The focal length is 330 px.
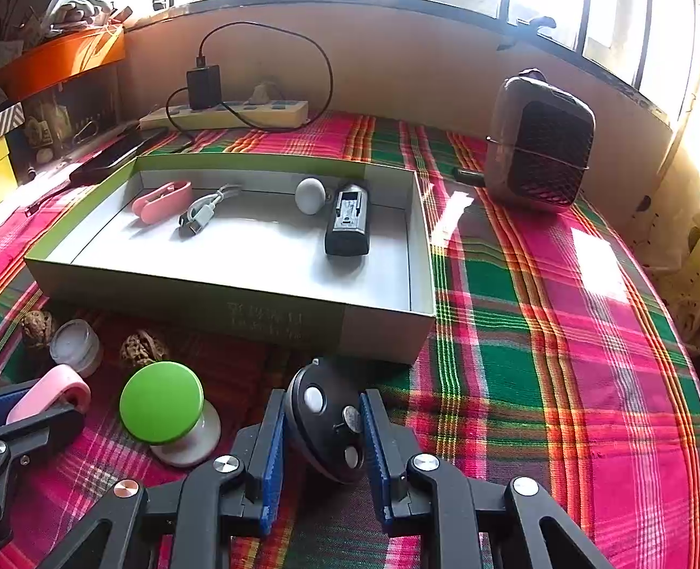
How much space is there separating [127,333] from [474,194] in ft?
1.040

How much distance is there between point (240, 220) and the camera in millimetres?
228

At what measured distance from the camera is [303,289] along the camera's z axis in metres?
0.184

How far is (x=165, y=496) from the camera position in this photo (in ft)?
0.196

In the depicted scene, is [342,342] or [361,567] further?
[342,342]

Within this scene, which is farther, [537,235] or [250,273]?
[537,235]

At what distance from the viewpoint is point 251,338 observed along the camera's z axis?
0.152m

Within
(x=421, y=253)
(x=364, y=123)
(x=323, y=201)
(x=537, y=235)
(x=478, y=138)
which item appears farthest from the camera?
(x=478, y=138)

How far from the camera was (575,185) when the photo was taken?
27.8 centimetres

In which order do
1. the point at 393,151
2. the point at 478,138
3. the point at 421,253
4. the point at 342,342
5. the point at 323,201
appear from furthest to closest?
the point at 478,138 → the point at 393,151 → the point at 323,201 → the point at 421,253 → the point at 342,342

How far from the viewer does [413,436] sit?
9.1 cm

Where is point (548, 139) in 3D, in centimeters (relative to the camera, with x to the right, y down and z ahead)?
(18.8, -14.0, 25.1)

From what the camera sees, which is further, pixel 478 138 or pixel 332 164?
pixel 478 138

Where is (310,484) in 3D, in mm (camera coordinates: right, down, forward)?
(-14, 76, 110)

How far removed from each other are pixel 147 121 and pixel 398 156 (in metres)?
0.372

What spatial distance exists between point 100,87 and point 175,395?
63.7cm

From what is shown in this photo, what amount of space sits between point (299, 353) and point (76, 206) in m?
0.197

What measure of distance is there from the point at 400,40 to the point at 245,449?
21.40 inches

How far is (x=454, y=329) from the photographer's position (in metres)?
0.176

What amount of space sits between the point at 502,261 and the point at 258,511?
22.8cm

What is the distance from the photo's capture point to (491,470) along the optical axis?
0.118 m

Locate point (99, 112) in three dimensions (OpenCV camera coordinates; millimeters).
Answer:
(-446, -336, 423)

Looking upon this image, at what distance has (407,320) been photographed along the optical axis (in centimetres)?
13.3
